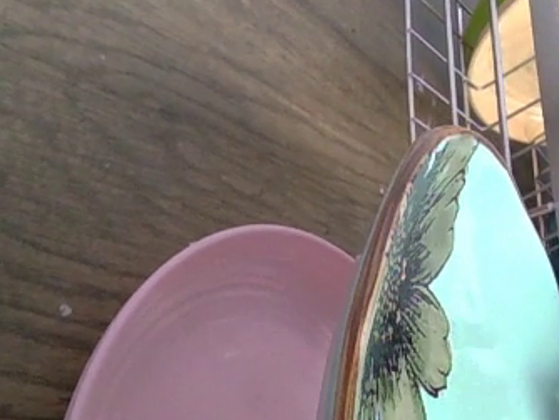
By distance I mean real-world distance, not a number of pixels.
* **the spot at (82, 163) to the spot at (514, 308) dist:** 14.7 centimetres
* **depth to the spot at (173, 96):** 26.2 centimetres
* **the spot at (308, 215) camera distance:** 30.7 centimetres
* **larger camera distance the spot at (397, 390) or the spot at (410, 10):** the spot at (410, 10)
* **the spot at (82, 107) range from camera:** 22.9 centimetres
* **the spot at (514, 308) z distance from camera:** 19.7 centimetres
